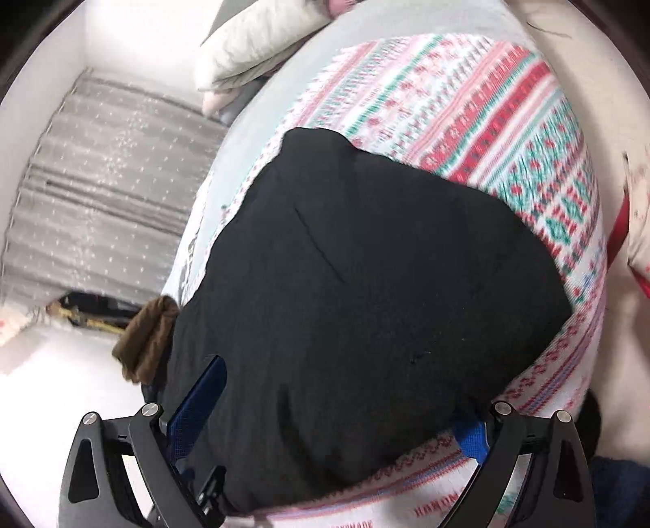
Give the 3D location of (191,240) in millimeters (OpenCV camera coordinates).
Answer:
(-576, -188, 952)

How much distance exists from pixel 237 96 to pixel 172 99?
151.8 centimetres

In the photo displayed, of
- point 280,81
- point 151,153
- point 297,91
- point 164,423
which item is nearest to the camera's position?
point 164,423

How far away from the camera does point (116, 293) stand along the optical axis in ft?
5.656

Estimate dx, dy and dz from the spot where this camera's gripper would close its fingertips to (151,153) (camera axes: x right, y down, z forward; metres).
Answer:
(-1.733, -1.334, 1.656)

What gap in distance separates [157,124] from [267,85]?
1701mm

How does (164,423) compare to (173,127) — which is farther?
(173,127)

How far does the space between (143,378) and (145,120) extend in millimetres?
2597

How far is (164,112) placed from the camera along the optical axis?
5.748 feet

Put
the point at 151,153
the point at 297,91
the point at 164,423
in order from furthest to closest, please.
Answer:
the point at 151,153 > the point at 297,91 > the point at 164,423

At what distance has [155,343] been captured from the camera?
1.960 ft

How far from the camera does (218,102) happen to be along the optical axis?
118.9cm

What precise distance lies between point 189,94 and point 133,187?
117.9cm

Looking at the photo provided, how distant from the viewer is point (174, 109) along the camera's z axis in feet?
5.960

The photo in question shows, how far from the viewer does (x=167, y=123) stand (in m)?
1.815

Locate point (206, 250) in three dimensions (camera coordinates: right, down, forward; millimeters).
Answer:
(-342, -98, 657)

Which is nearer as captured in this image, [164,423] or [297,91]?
[164,423]

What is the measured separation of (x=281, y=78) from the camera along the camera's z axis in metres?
0.821

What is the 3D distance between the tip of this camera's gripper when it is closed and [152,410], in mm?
90

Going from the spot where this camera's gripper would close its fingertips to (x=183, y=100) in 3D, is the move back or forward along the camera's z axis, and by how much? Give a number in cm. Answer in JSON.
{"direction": "forward", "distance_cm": 171.5}

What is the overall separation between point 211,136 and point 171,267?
145.3cm

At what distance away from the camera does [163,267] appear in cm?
202.6

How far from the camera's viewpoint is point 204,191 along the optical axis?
1.174 meters

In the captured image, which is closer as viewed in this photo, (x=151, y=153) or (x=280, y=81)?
(x=280, y=81)

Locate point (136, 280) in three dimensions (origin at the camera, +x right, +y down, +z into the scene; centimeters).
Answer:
(-177.4, -3.9, 185.8)

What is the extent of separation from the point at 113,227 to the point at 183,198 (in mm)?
772
